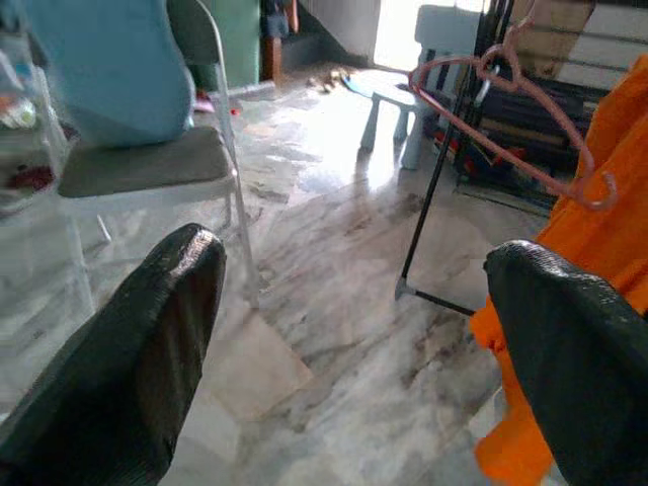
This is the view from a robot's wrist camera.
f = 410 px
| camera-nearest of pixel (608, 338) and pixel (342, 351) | Pixel (608, 338). |
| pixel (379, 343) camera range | 106.5 centimetres. |
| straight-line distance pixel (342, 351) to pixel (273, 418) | 23.8 centimetres. |
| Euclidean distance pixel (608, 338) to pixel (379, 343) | 103.6 centimetres. |
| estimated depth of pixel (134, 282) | 7.3 centimetres. |
